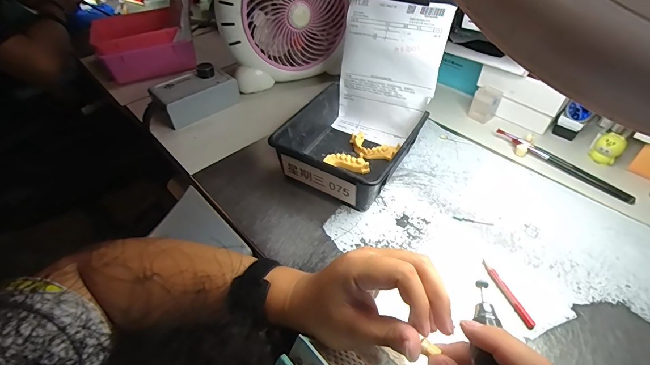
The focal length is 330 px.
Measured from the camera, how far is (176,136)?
564mm

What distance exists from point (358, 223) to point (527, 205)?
0.731ft

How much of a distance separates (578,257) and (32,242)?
0.759 m

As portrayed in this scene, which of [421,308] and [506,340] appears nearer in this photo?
[506,340]

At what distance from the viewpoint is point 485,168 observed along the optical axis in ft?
1.594

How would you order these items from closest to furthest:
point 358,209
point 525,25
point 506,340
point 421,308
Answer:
point 525,25, point 506,340, point 421,308, point 358,209

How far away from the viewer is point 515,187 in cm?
45.7

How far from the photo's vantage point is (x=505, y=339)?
18.7cm

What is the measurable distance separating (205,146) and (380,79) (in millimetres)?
333

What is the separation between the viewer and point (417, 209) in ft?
1.428

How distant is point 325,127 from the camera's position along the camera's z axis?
0.541m

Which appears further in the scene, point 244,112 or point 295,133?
point 244,112

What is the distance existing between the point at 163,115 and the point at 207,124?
0.077 meters

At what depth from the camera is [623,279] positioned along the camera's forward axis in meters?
0.360

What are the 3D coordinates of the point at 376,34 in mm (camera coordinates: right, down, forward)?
(73, -210, 473)

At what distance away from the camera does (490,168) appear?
19.15 inches

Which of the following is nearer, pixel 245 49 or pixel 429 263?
pixel 429 263

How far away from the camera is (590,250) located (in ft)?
1.262

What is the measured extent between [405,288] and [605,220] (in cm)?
33.9

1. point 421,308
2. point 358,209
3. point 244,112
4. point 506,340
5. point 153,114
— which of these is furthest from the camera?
point 244,112

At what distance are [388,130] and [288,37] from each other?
25.4 cm

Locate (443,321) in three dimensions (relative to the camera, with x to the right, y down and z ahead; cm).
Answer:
(8.4, 9.9, 23.8)

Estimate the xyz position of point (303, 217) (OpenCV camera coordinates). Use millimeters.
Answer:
(-28, 45, 423)
